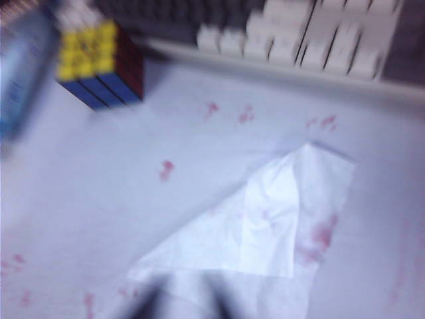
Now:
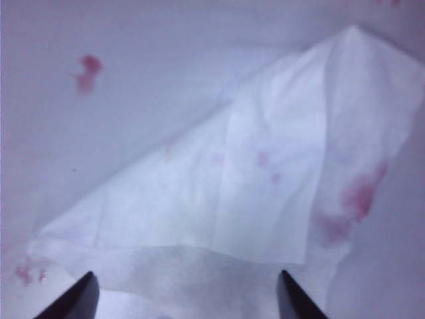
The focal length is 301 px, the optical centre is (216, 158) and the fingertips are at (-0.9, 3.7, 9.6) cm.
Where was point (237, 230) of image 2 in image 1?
[253, 258]
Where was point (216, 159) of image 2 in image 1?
[238, 215]
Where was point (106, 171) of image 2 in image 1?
[175, 225]
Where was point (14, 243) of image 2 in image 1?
[118, 272]
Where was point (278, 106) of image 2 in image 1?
[271, 185]
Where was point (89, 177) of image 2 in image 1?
[165, 229]
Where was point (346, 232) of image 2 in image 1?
[317, 257]
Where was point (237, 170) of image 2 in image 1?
[251, 222]
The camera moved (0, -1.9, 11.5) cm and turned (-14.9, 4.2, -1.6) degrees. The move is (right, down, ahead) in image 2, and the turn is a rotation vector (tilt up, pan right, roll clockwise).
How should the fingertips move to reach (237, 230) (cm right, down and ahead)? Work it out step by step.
In image 1: (253, 258)
Lens distortion: small
With the camera's turn undone = (253, 258) rotated by (14.9, -4.2, 1.6) degrees = (228, 177)
Disparity in y = 177 - 230 = -53 px
Pixels from centre = 177 - 158 = 19 px
Depth = (focal length * move down - pixels from centre * move ahead) / disparity = (301 * (-1.9) - 19 * 11.5) / (-53) = (-571.9 - 218.5) / (-53) = -790.4 / (-53) = 14.9 cm
Right of the camera = (x - centre x) * depth / focal length = (237 - 216) * 14.9 / 301 = 1.0 cm
Down from the camera = (y - centre y) * depth / focal length = (230 - 158) * 14.9 / 301 = 3.6 cm
From the fingertips = (right, down, depth) - fingertips = (1.0, 3.6, 14.9) - (-0.9, 3.7, 9.6) = (1.9, -0.1, 5.3) cm
Would closing now pinch that exact spot? no
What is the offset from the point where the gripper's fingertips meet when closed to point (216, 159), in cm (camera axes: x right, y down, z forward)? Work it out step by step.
In image 1: (238, 215)
Lens distortion: small
With the camera's turn undone = (238, 215) rotated by (14.9, -4.2, 1.6) degrees = (215, 136)
Disparity in y = 136 - 159 = -23 px
Pixels from centre = 136 - 158 = -22 px
Depth = (focal length * move down - pixels from centre * move ahead) / disparity = (301 * (-1.9) - (-22) * 11.5) / (-23) = (-571.9 - (-253)) / (-23) = -318.9 / (-23) = 13.9 cm
Right of the camera = (x - centre x) * depth / focal length = (216 - 216) * 13.9 / 301 = 0.0 cm
Down from the camera = (y - centre y) * depth / focal length = (159 - 158) * 13.9 / 301 = 0.0 cm
From the fingertips = (right, down, depth) - fingertips = (0.0, 0.0, 13.9) - (-0.9, 3.7, 9.6) = (0.9, -3.7, 4.3) cm
Would closing now pinch that exact spot? no
